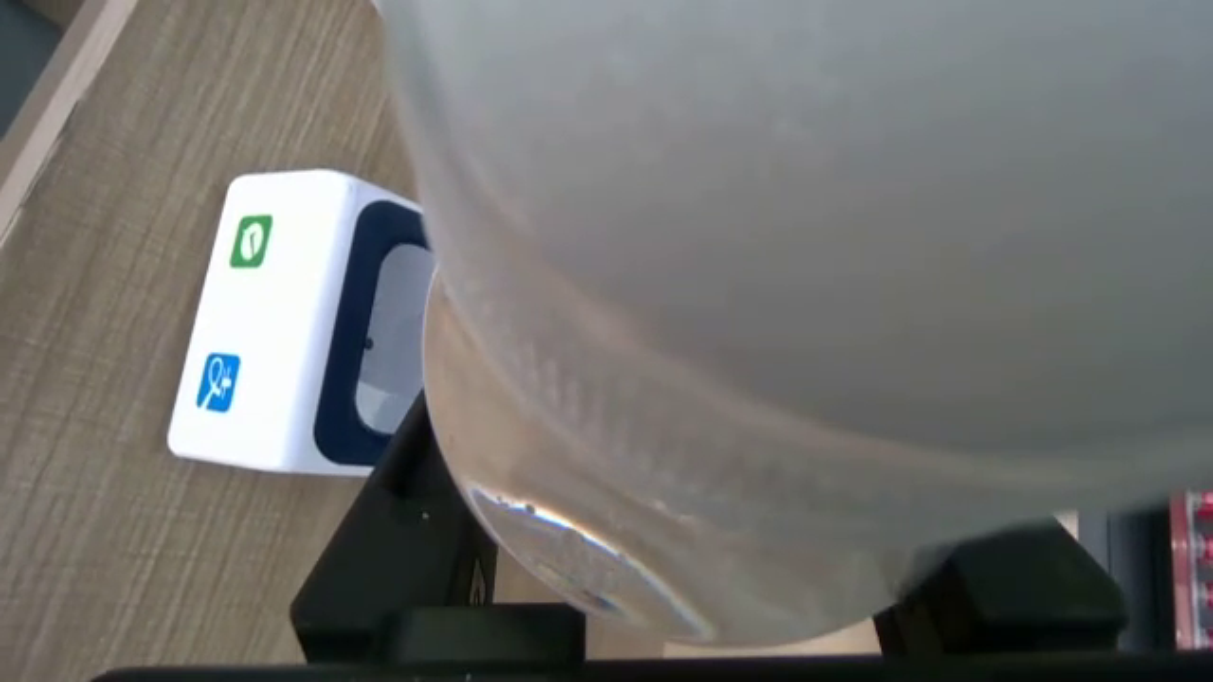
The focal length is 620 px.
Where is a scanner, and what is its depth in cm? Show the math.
Pixel: (283, 323)
Edge pixels: (278, 473), (350, 177)
Size in pixels = √((350 - 278)² + (473 - 177)²) = 305 px
Physical size ≈ 8.7 cm
Depth = focal length · physical size / size in pixels = 620 · 8.7 / 305 = 17.7 cm
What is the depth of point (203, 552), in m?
0.201
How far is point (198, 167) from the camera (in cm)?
19.4
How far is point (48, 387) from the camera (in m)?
0.166
